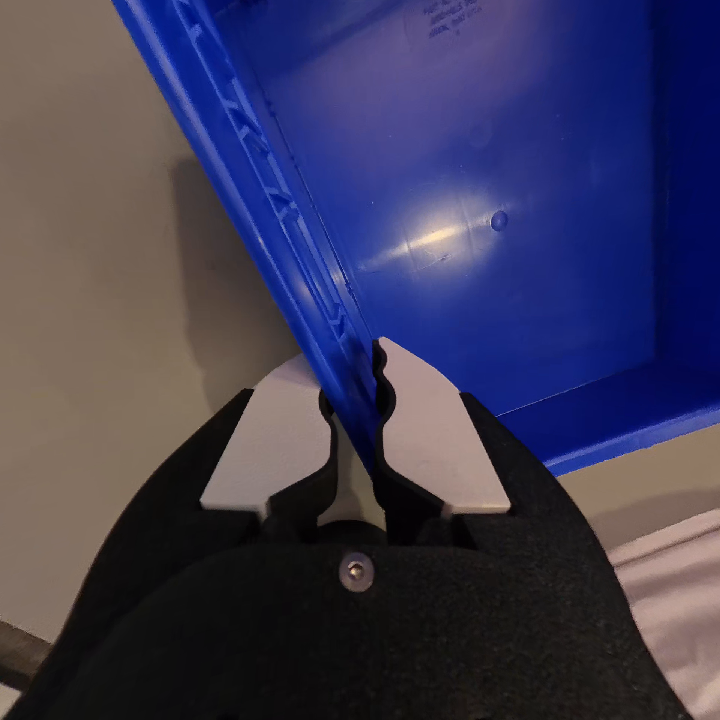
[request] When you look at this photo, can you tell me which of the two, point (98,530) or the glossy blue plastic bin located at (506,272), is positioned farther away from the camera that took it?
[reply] point (98,530)
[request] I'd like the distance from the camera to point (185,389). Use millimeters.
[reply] 203mm
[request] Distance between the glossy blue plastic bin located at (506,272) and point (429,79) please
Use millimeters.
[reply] 104mm
